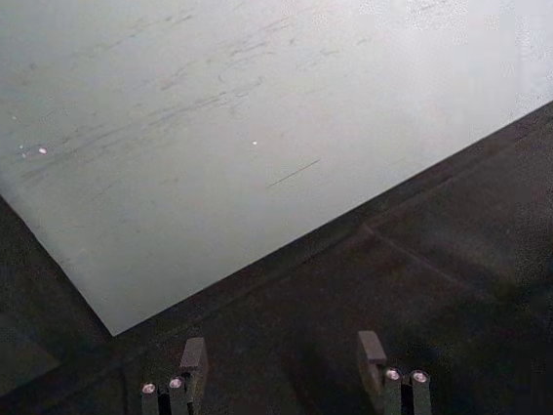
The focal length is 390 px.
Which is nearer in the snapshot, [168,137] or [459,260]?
[459,260]

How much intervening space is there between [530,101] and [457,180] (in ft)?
2.205

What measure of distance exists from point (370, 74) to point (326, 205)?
27.5 centimetres

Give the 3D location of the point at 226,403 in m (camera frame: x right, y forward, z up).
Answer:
(-0.038, 0.293, -0.149)

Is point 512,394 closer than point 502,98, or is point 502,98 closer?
point 512,394

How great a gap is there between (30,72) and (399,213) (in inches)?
21.78

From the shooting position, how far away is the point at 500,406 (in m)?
0.231

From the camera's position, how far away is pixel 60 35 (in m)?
0.547

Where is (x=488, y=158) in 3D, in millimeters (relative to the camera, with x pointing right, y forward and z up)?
(247, 450, 57)

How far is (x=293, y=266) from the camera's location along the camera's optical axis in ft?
1.337

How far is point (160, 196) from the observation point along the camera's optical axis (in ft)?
2.228

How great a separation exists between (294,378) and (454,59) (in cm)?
76.8

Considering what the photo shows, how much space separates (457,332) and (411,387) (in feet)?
0.507

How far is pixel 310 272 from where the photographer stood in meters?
0.389

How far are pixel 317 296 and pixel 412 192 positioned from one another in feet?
0.582

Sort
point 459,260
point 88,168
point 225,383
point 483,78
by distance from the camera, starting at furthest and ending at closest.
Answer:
point 483,78
point 88,168
point 459,260
point 225,383

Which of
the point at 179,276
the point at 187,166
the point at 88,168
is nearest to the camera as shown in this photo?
the point at 88,168

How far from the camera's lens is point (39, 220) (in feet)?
2.039

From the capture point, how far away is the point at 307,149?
0.752m

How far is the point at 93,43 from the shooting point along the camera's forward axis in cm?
56.5

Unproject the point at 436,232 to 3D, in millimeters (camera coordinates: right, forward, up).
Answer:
(154, 374, -24)

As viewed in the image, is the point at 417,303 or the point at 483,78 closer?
the point at 417,303

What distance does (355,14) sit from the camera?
27.43 inches
